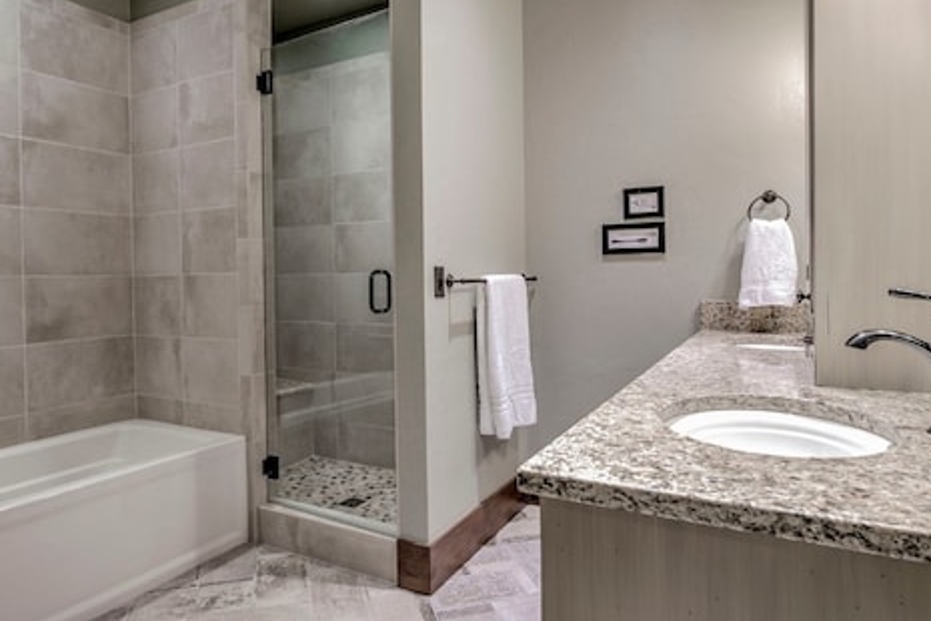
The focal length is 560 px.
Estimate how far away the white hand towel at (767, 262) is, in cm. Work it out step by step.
Endpoints: (768, 219), (766, 306)
Real size ~ 31.9 cm
Size in the image = sqrt((768 - 766)**2 + (306 - 219)**2) = 87 px
Depth = focal length * real size / size in the image = 560 * 31.9 / 87 = 205.3 cm
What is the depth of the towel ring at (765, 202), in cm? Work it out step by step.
Endpoints: (746, 209), (791, 209)
Real size ~ 17.5 cm
Size in the image = 791 - 746 = 45 px
Depth = focal length * real size / size in the image = 560 * 17.5 / 45 = 217.8 cm
